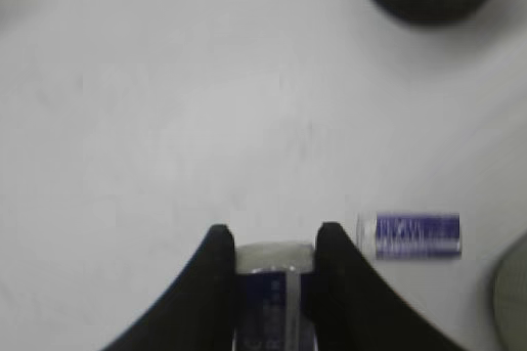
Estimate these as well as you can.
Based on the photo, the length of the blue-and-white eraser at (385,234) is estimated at 49mm.
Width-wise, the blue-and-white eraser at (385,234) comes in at 21mm.
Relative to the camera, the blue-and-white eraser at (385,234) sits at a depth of 241mm.
